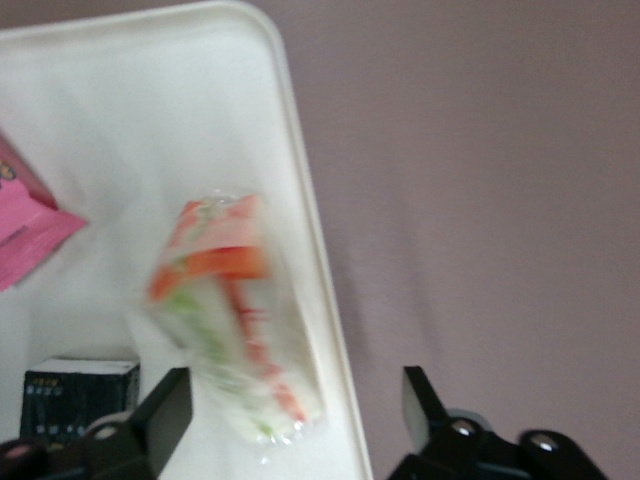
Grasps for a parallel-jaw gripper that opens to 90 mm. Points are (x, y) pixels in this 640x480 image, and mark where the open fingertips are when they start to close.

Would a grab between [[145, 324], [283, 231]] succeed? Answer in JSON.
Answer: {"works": true}

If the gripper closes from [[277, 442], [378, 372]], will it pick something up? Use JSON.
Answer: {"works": false, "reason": "slips"}

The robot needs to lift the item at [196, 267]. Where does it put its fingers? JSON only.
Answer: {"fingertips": [[150, 364], [317, 295]]}

